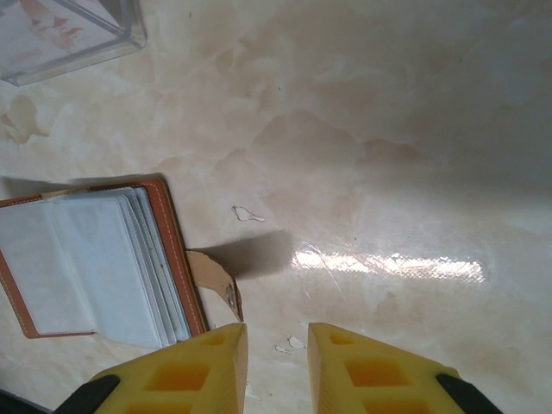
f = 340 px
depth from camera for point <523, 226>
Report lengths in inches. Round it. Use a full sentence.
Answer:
Point <523, 226> has a depth from the camera of 4in.
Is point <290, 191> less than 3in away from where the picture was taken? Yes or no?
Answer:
No.
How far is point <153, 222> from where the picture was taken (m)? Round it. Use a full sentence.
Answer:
The distance between the lens and point <153, 222> is 0.18m.
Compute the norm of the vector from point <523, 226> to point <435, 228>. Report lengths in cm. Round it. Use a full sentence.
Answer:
A string stretched from point <523, 226> to point <435, 228> would measure 3cm.
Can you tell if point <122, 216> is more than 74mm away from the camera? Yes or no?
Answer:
Yes.
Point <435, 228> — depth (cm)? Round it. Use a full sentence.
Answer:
The range from the camera to point <435, 228> is 13cm.
